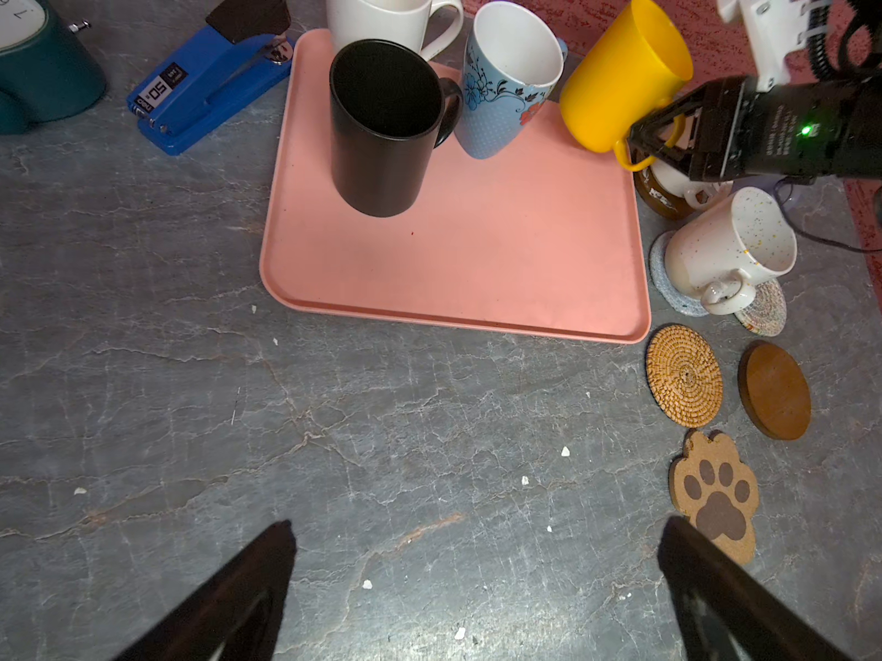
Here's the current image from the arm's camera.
Say how far the tool tip is from the yellow mug at (622, 75). Use mm. No need to be exact. Just the number.
Answer:
371
If the jaws kept going straight ahead, would they pass within 40 mm of the tray at (468, 258)? Write 1 for yes and 0 for no.
Answer:
1
Looking at this photo, what's the depth of the grey crochet coaster at (662, 274) in mm? No need to be exact. Just the number.
Answer:
443
Looking at the gripper, is the grey crochet coaster at (662, 274) off to its left or its right?
Answer:
right
Work out how far the tray at (468, 258) is from the camera's viewpoint. Use mm. No need to be exact. Just the number.
Answer:
364
